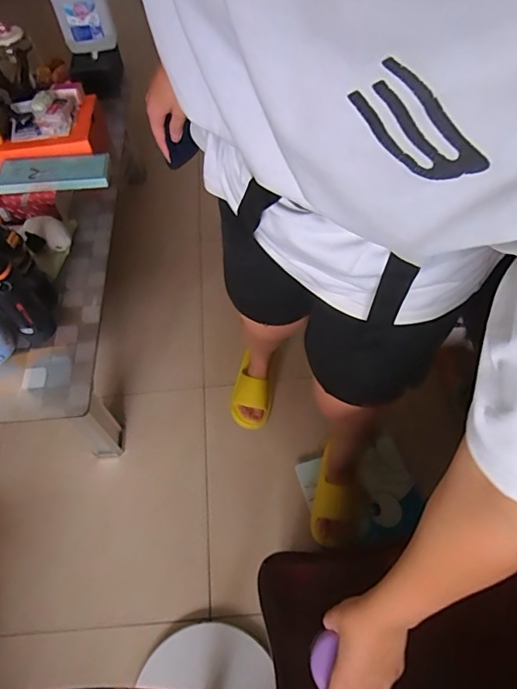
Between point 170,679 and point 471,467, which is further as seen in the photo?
point 170,679

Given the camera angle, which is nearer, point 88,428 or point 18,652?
point 18,652

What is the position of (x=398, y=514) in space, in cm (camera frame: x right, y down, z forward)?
(35.5, 43.3, 123.4)

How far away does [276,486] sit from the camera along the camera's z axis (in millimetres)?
1278

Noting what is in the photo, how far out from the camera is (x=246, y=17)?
0.245 m

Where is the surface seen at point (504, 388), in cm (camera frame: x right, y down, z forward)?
(13.8, 2.5, 27.1)

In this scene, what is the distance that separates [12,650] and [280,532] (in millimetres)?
675

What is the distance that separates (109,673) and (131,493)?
399 millimetres

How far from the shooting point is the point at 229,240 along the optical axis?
72.7 centimetres

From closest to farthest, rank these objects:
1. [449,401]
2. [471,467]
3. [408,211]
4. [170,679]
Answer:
[408,211]
[471,467]
[170,679]
[449,401]

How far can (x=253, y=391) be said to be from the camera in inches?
52.66

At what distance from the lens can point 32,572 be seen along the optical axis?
3.861 ft

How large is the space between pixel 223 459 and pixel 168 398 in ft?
0.808

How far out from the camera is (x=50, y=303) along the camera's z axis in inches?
42.51

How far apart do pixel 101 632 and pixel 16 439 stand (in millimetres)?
546

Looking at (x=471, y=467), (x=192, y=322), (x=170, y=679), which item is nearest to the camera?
(x=471, y=467)

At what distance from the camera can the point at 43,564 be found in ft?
3.895

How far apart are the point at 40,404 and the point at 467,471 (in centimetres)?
87.7

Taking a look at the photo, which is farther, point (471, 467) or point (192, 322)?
point (192, 322)

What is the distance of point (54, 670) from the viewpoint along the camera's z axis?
40.97 inches

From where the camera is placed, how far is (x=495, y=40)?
0.178m

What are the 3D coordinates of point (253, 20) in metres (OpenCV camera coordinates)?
(-0.003, -0.169, 0.244)

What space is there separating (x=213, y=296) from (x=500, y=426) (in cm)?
135.7
